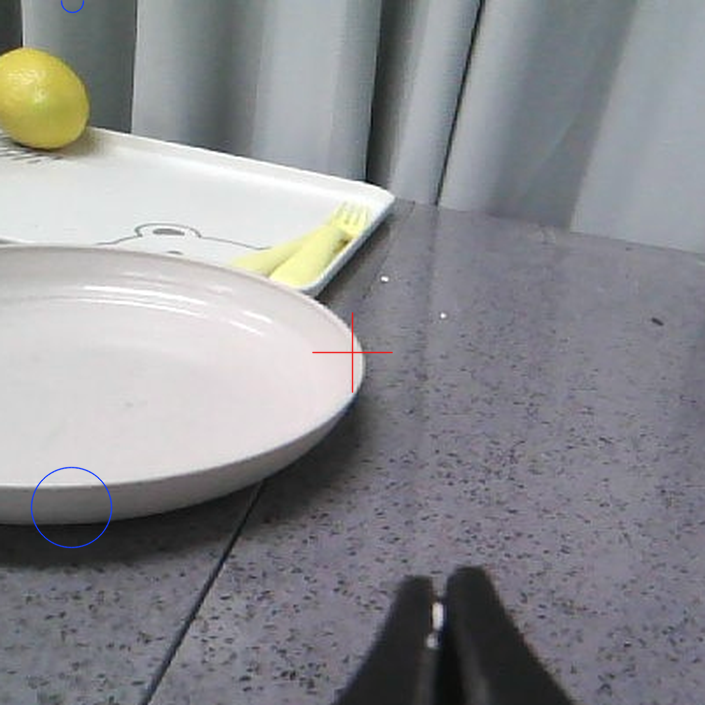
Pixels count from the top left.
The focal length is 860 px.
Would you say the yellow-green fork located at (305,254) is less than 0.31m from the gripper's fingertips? No
